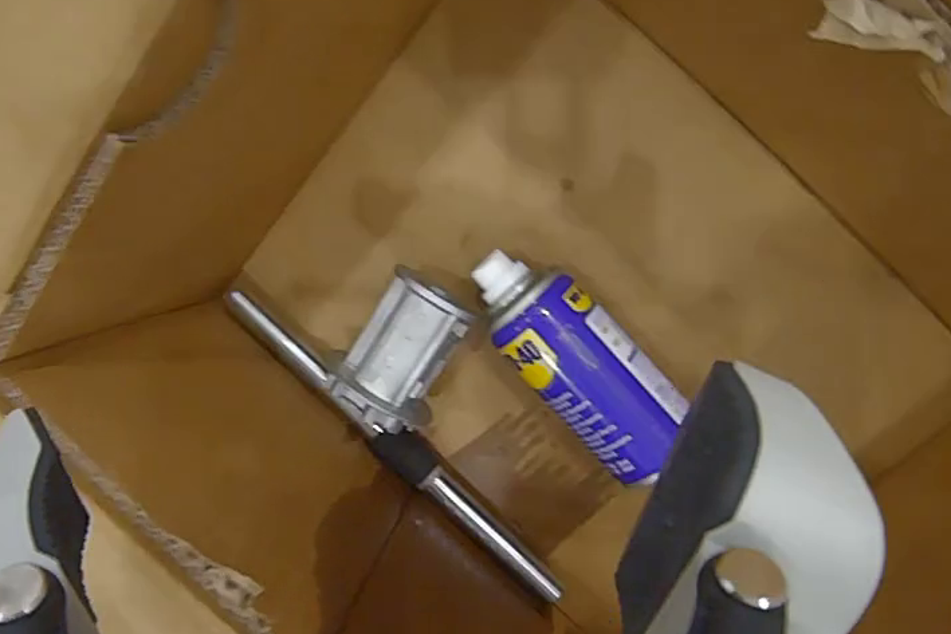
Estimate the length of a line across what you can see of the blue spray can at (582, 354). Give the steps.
Real span: about 4.3 cm
Edge pixels: (540, 394), (616, 324)
Span in pixels = sqrt((616 - 540)^2 + (394 - 324)^2) = 103 px
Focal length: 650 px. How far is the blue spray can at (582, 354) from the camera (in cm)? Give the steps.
Depth = focal length * real span / span in pixels = 650 * 4.3 / 103 = 27.1 cm
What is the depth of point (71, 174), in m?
0.174
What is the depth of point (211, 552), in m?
0.211
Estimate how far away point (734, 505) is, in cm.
8.0
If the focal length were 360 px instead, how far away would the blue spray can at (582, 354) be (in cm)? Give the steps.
Depth = focal length * real span / span in pixels = 360 * 4.3 / 103 = 15.0 cm
